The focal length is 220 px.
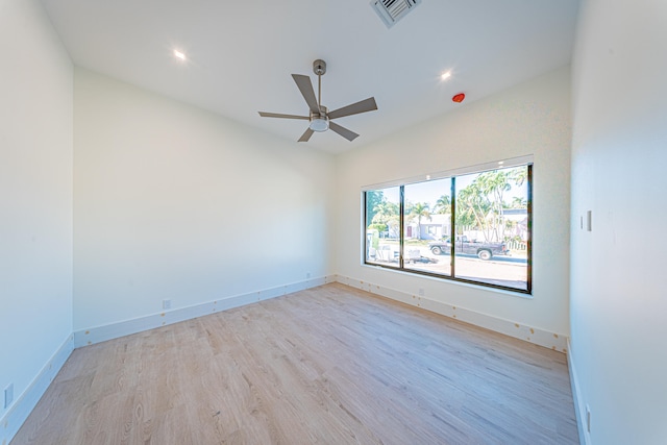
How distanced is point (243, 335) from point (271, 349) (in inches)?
21.5

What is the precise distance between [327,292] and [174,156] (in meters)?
3.47

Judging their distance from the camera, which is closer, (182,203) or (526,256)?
(526,256)

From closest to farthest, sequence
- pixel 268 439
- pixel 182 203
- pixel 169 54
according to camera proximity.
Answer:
pixel 268 439 → pixel 169 54 → pixel 182 203

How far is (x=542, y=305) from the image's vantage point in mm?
2541

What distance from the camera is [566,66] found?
239 centimetres

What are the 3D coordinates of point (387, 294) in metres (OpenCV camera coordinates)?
(1.02, 1.36, 4.16)

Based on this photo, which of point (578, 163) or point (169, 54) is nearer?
point (578, 163)

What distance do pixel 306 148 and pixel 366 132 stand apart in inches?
53.0

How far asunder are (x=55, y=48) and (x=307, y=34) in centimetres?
240

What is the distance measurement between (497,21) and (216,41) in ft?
8.47

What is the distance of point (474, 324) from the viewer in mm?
3023

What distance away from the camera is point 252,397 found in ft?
5.96

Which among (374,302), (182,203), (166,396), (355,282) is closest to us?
(166,396)

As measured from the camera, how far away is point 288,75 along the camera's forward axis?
259cm

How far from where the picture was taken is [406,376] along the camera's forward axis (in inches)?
80.6

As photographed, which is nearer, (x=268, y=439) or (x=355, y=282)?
(x=268, y=439)

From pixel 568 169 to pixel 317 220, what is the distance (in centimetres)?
394

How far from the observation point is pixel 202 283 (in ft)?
11.1

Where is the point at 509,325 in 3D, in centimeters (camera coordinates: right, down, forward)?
(219, 129, 275)

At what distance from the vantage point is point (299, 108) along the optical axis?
3256 millimetres

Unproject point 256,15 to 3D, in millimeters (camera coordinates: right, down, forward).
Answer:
(-660, -1787, 1895)

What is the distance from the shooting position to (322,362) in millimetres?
2268
